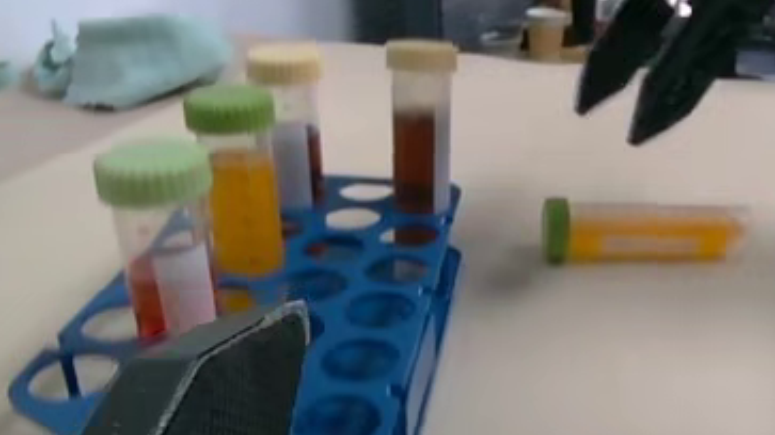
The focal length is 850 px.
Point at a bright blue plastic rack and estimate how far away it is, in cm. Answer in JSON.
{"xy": [376, 282], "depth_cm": 34.8}
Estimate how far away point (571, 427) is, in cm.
34.7
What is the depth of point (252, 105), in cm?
32.4
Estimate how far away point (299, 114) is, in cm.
40.7
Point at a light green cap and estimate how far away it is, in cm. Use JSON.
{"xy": [167, 171], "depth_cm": 25.6}
